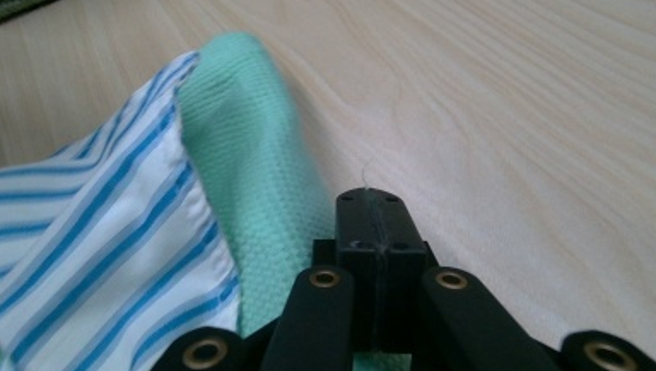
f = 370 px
camera range to the spot at pixel 361,282: 7.4 cm
deeper of the spot at pixel 26,323 and the spot at pixel 357,19: the spot at pixel 357,19
the spot at pixel 303,125 distance to camera: 16.3 cm
Euclidean the spot at pixel 333,272–the spot at pixel 303,125: 10.2 cm
camera range to the spot at pixel 333,272: 7.1 cm
